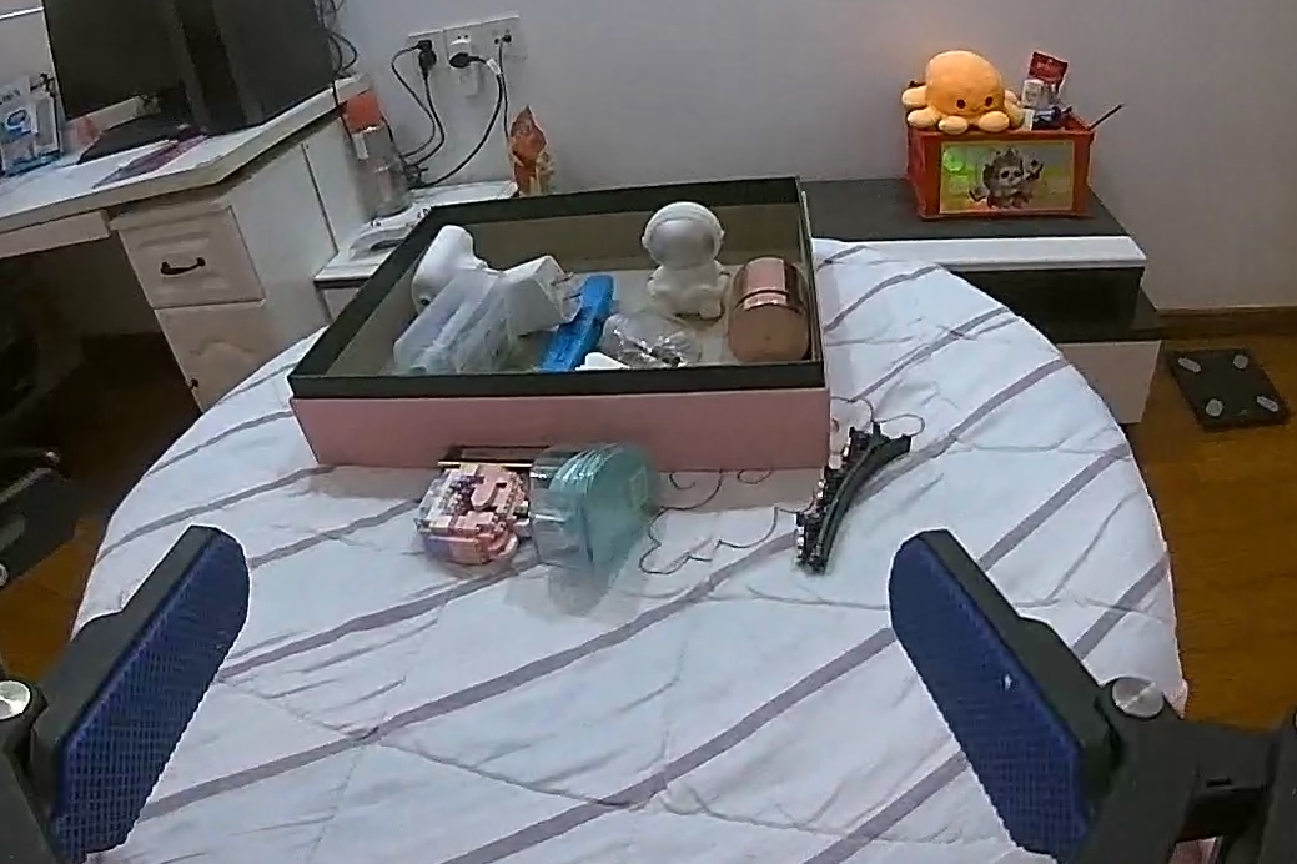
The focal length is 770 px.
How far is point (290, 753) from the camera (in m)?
0.256
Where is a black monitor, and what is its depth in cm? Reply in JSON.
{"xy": [102, 18], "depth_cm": 147.4}
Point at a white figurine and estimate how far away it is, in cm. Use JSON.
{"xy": [685, 237], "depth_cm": 46.6}
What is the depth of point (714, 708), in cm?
25.0
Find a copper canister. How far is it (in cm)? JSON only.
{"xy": [768, 294], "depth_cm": 40.9}
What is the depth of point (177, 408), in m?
1.941
